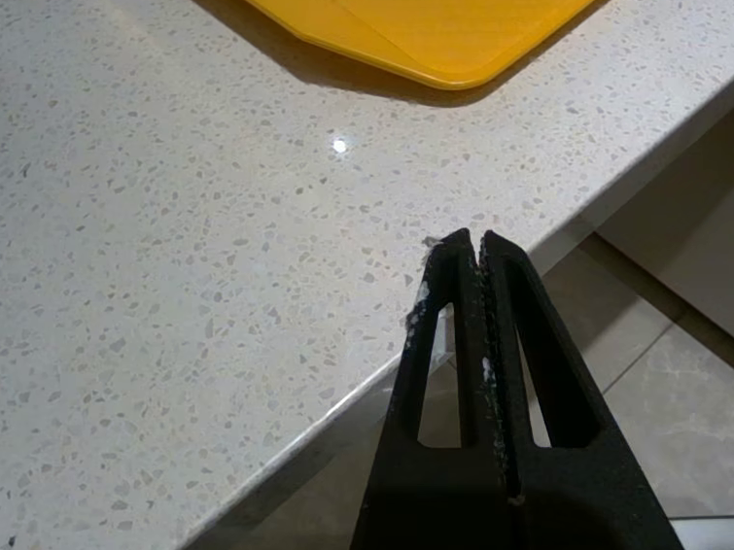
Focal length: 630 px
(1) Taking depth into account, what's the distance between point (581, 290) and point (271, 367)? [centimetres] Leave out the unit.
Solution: 104.1
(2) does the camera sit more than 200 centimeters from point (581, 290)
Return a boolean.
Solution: false
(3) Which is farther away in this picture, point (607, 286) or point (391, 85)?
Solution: point (607, 286)
